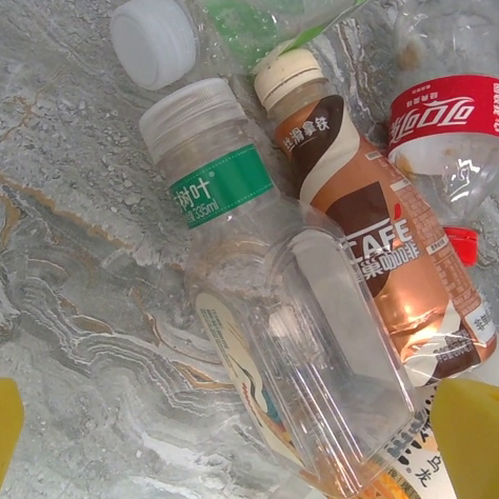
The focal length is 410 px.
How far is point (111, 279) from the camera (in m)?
0.174
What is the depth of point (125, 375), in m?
0.172
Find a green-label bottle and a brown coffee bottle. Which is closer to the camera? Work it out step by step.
Green-label bottle: pixel (210, 183), depth: about 15.0 cm
Brown coffee bottle: pixel (373, 225), depth: about 17.5 cm
Compare the depths: 15.0 < 17.5
Answer: green-label bottle
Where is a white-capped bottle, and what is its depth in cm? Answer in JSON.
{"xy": [154, 38], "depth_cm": 14.9}
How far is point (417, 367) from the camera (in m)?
0.177
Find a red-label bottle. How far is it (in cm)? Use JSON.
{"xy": [452, 115], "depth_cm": 20.5}
